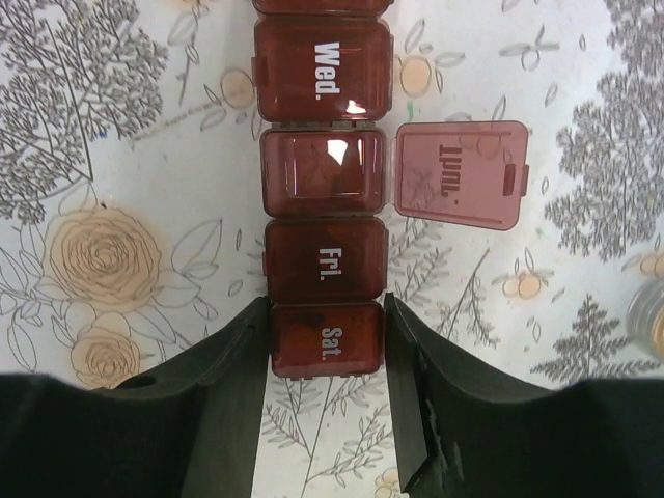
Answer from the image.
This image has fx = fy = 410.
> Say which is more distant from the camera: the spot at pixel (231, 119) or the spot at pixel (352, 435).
spot at pixel (352, 435)
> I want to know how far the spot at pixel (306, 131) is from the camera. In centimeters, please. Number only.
12
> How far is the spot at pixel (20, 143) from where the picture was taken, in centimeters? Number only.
13
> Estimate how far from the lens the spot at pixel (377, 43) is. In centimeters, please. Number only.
11
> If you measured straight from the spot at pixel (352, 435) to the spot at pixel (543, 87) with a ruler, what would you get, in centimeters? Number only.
16
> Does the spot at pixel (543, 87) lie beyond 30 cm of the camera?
No
